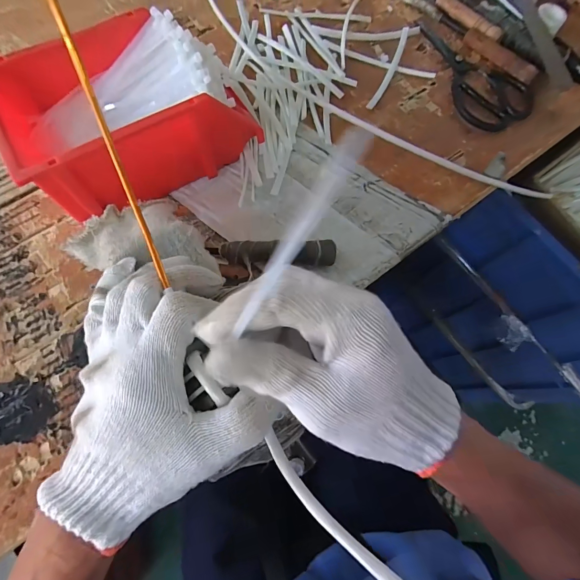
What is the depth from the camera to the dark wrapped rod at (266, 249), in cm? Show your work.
Opposite edges: (218, 253), (336, 253)
Actual size parallel to the image plane ~ 13.6 cm
Size in pixels = 336 - 218 = 118 px
Focal length ~ 340 px
Depth = focal length * actual size / size in pixels = 340 * 13.6 / 118 = 39.2 cm
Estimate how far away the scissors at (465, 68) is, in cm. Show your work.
Opposite edges: (419, 29), (533, 98)
Actual size parallel to the image plane ~ 20.2 cm
Size in pixels = sqrt((533 - 419)**2 + (98 - 29)**2) = 133 px
Depth = focal length * actual size / size in pixels = 340 * 20.2 / 133 = 51.6 cm
